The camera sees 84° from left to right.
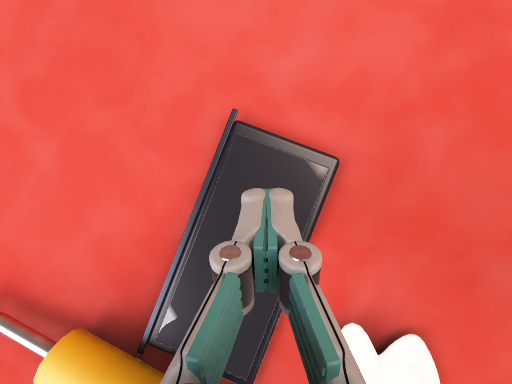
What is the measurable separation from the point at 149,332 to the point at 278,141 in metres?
0.148

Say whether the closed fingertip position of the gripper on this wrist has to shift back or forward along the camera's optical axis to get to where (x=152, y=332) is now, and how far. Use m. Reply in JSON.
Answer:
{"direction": "forward", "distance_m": 0.051}

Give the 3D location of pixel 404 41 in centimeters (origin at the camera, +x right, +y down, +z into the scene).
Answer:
(9.8, -9.9, 18.9)

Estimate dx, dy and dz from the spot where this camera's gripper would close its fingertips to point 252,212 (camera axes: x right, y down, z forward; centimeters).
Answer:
(-0.7, -0.7, -1.4)

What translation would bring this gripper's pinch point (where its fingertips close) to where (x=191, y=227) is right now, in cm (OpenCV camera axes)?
(-4.7, 0.7, 4.9)

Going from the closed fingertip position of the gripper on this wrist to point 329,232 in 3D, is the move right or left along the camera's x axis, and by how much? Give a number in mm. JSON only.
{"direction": "right", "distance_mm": 43}

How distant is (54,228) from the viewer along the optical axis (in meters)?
0.200

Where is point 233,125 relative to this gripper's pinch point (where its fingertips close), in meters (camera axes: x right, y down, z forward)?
(-0.020, -0.059, 0.051)

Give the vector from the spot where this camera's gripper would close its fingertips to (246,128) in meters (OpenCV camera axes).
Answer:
(-0.012, -0.057, 0.050)

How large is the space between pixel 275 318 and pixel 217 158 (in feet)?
0.356

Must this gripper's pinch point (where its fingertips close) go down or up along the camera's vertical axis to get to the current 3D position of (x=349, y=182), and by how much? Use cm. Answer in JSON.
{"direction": "up", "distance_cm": 2.2}

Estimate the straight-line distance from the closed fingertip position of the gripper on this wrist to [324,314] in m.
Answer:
0.061

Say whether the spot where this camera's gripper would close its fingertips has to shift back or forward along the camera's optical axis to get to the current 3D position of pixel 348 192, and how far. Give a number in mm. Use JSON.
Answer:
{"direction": "forward", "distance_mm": 53}

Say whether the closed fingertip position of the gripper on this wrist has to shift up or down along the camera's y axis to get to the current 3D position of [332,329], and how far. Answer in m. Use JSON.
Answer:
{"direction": "down", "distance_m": 0.021}

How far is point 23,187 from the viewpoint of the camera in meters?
0.202

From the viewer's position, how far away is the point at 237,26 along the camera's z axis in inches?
7.70

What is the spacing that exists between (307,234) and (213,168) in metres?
0.073

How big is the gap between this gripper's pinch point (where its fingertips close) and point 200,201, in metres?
0.065

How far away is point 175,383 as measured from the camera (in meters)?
0.071

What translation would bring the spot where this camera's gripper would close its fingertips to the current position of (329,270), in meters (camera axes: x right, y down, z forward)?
(0.043, 0.036, 0.052)
